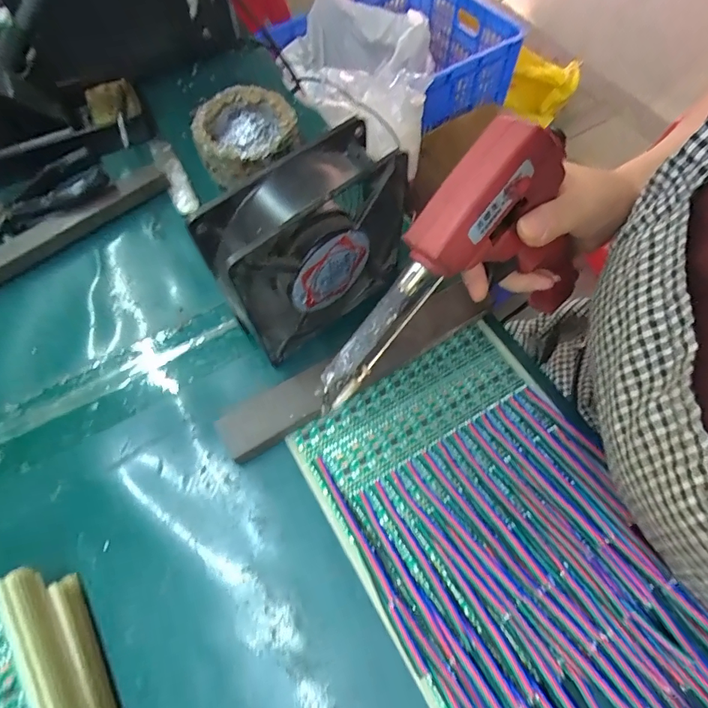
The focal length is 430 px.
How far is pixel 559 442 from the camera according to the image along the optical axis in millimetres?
284

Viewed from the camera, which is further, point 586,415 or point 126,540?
point 586,415

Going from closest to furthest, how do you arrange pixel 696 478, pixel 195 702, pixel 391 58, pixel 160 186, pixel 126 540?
1. pixel 696 478
2. pixel 195 702
3. pixel 126 540
4. pixel 160 186
5. pixel 391 58

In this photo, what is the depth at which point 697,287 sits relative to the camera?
180mm

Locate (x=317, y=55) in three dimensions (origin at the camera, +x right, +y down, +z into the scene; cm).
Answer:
(-10.4, -85.3, 124.4)

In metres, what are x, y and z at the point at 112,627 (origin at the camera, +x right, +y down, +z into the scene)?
(-0.136, 0.154, 0.244)

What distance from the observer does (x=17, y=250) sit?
348mm

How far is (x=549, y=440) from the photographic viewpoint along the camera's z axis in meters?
0.285

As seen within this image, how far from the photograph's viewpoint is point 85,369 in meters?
0.310

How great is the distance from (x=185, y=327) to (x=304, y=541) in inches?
6.89

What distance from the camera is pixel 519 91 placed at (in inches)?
55.36

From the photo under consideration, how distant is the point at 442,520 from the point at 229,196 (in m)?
0.220

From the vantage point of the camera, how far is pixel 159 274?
34.5 cm

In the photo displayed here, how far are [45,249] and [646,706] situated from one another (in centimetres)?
48.1

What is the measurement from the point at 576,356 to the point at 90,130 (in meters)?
0.465

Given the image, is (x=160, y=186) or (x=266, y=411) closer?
(x=266, y=411)

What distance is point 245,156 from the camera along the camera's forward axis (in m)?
0.352

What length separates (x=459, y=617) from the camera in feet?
0.793

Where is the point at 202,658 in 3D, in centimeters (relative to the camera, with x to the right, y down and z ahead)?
(-8.2, 16.6, 23.7)

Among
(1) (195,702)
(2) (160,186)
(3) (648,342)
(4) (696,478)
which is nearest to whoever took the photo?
(4) (696,478)

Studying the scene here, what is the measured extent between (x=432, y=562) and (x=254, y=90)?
1.299 ft

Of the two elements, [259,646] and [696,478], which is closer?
[696,478]

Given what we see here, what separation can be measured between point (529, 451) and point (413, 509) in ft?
0.277
